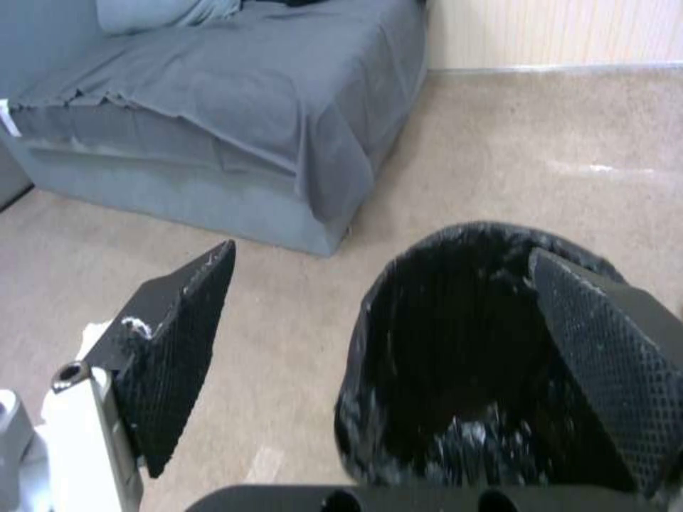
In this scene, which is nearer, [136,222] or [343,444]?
[343,444]

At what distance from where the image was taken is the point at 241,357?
69.5 cm

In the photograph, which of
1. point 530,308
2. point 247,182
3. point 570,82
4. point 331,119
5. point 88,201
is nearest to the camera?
point 530,308

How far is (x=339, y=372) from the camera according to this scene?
24.71 inches

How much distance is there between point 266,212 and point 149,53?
0.57m

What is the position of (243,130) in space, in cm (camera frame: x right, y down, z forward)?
(-18.7, -19.1, 67.7)

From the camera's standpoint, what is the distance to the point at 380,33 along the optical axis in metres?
0.78

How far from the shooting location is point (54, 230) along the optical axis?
1202 mm

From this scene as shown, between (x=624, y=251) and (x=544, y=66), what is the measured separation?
0.65 metres

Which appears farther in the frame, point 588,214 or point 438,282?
point 588,214

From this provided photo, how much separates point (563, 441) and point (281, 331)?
1.609ft

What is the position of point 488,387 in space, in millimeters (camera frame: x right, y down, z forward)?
(199, 127, 469)

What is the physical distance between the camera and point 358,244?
814 mm

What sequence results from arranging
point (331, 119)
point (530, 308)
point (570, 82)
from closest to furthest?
point (530, 308) → point (331, 119) → point (570, 82)

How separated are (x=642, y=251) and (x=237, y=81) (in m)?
0.80

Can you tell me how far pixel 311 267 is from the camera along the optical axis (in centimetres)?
80.3

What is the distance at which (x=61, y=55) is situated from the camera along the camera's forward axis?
4.222 ft

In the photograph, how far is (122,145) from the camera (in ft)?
2.92

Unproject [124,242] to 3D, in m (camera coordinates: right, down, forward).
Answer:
(-0.646, -0.044, 1.044)

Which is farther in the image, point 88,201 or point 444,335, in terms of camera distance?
point 88,201

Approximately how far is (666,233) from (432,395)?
1.766 feet

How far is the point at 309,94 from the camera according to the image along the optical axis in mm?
626

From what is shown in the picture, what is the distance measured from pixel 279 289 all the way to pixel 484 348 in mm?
468
